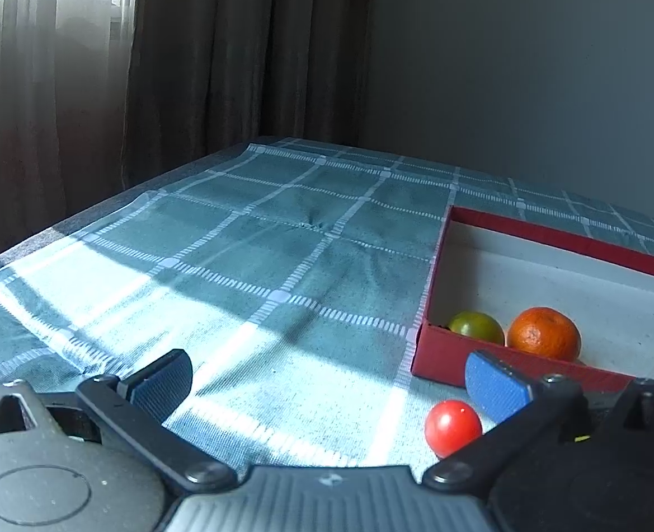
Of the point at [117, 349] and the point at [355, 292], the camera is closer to the point at [117, 349].
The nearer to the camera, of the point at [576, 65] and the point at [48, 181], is the point at [48, 181].
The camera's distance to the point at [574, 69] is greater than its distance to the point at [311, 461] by 782 mm.
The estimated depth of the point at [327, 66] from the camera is 1123 mm.
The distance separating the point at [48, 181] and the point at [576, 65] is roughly 1317 mm.
